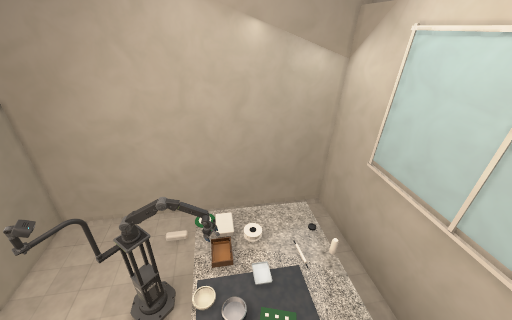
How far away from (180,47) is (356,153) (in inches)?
85.50

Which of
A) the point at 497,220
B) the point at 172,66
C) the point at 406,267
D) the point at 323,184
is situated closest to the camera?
the point at 497,220

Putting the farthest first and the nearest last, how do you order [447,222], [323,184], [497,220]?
[323,184] → [447,222] → [497,220]

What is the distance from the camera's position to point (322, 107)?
9.362 ft

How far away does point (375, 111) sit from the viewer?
2.240 metres

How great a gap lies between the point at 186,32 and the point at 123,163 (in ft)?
5.442

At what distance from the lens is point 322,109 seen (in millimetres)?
2867

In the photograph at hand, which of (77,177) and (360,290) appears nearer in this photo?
(360,290)

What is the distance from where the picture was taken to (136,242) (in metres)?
1.683

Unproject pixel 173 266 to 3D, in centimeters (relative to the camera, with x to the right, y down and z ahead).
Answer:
(-91.1, 117.5, 251.9)

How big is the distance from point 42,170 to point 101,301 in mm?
1616

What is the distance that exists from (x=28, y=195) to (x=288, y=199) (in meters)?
3.152

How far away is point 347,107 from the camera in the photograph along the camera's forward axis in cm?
269.7

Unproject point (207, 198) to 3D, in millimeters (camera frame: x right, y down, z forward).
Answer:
(-686, 545, 3230)

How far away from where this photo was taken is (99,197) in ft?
9.536

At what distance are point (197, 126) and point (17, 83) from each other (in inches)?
66.06

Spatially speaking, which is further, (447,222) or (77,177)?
(77,177)

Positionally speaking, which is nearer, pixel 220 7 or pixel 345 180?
pixel 220 7

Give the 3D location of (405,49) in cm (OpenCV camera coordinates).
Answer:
(121.4, -89.8, 185.4)

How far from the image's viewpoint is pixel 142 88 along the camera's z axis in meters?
2.367

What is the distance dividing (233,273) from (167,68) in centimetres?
201.1

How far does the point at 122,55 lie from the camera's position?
7.189 ft

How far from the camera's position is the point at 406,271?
198.8 cm
